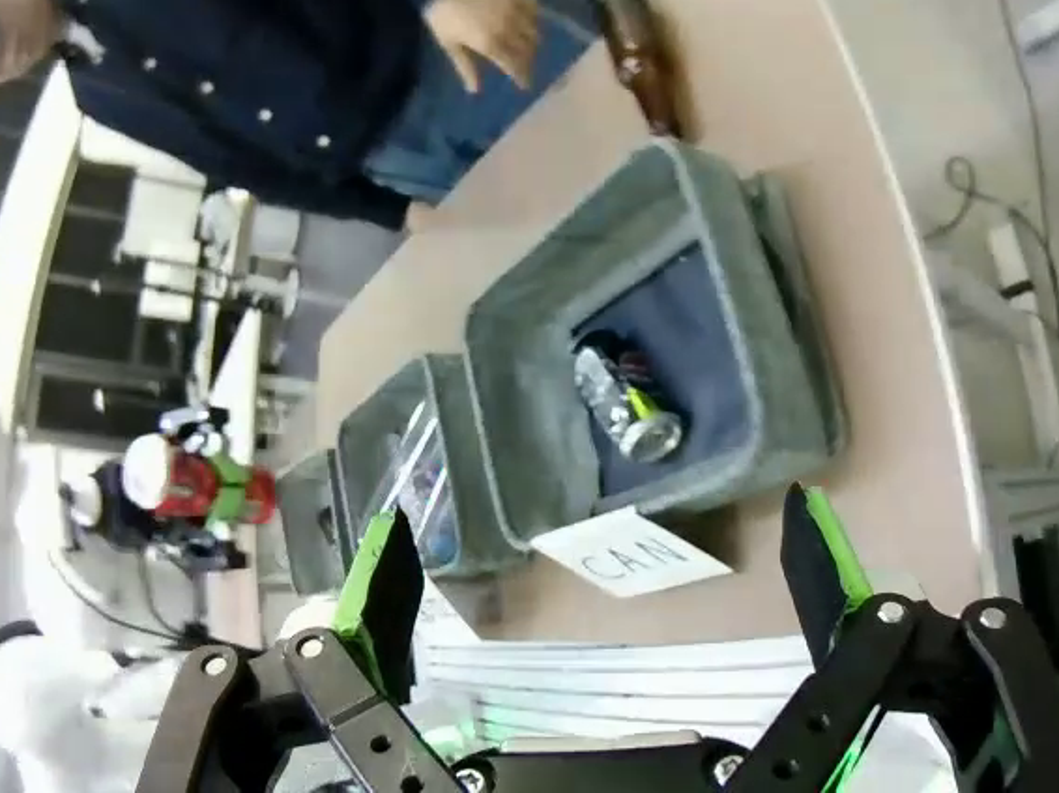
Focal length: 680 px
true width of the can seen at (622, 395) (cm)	5.4
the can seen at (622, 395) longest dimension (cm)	11.8
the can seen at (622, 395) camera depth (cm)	51.7
